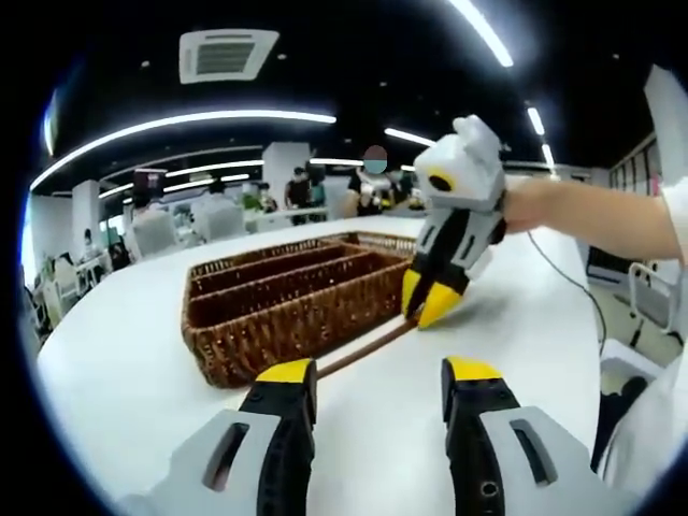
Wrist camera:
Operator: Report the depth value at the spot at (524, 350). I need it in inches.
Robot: 6.1
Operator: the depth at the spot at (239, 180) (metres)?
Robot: 3.611
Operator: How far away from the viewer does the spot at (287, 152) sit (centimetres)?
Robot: 342.9
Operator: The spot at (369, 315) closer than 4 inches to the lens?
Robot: No.
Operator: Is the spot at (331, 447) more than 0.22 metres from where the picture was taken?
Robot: No.
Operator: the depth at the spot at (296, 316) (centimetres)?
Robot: 16.6
